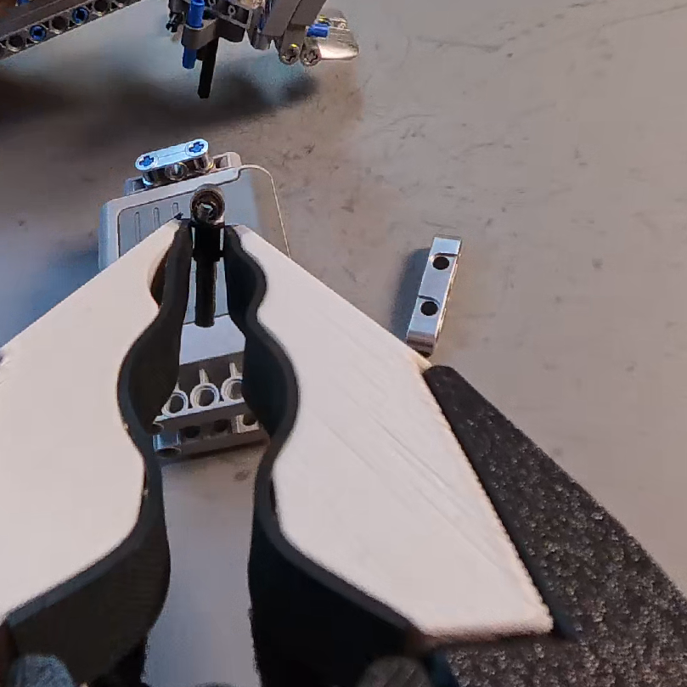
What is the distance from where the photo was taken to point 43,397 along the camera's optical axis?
85 millimetres

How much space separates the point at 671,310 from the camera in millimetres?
202

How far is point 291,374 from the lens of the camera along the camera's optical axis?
0.096 metres

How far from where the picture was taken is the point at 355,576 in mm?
71

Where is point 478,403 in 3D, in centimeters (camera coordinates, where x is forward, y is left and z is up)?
(9.6, -1.7, -0.8)

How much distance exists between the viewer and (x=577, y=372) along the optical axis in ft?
0.642

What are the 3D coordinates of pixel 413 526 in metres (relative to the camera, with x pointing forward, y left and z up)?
(0.078, -0.007, -0.019)

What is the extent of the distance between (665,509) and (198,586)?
112mm

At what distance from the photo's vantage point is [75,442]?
8.0 cm

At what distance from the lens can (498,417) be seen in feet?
0.308

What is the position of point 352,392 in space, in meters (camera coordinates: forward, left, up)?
(0.094, 0.000, -0.006)

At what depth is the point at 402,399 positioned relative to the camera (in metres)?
0.094

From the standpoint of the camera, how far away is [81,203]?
9.64 inches
